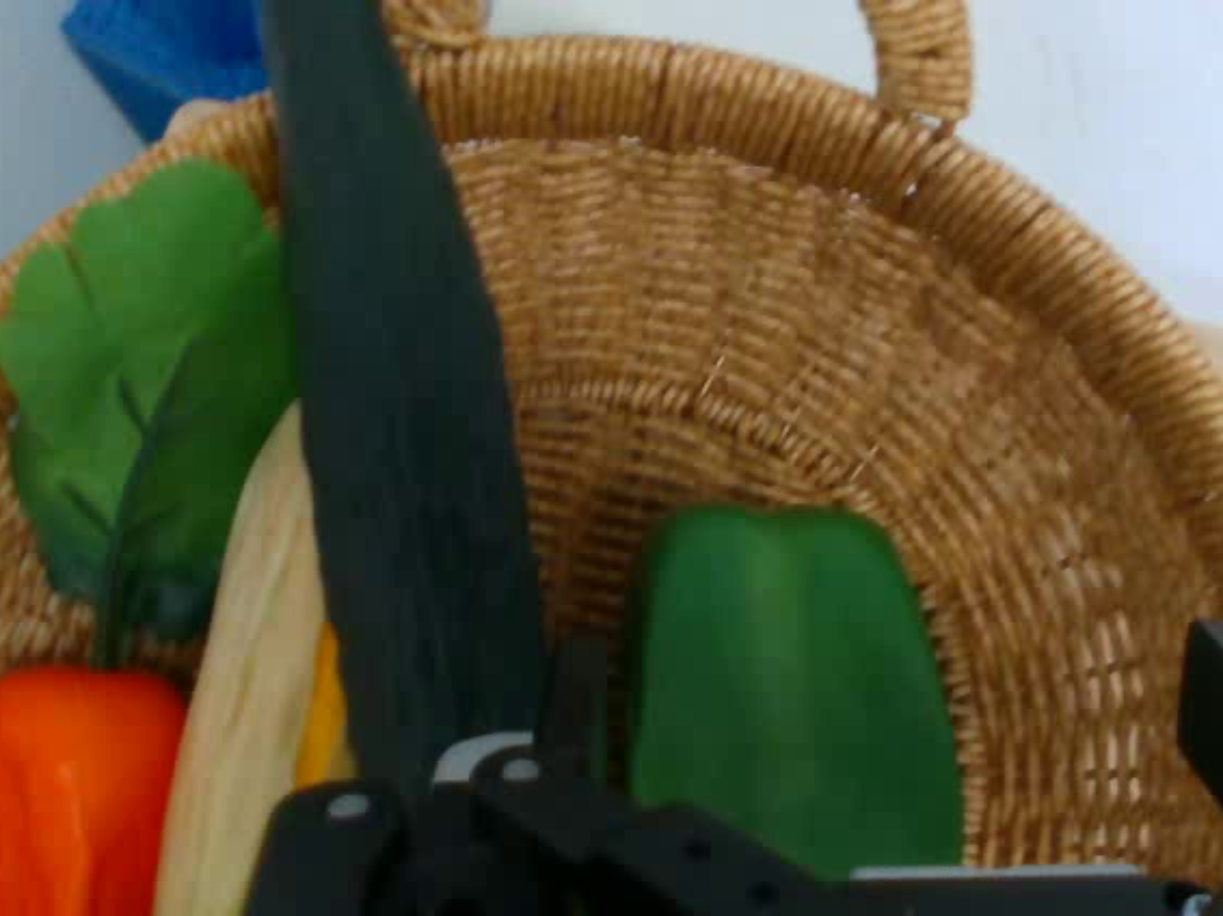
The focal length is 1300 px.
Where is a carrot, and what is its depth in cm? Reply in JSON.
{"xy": [70, 845], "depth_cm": 23.3}
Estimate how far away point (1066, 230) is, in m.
0.237
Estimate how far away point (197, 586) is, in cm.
25.9
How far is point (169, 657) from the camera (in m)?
0.264
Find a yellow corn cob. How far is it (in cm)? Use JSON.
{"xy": [232, 733], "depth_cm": 23.1}
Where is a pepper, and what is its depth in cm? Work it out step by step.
Location: (791, 688)
Opposite edges: (627, 691), (945, 691)
Span in the image = 945 - 627 = 318 px
True span: about 5.4 cm
Depth = focal length * true span / span in the image = 1300 * 5.4 / 318 = 22.1 cm
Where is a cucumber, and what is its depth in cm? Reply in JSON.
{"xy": [394, 433], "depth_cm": 21.6}
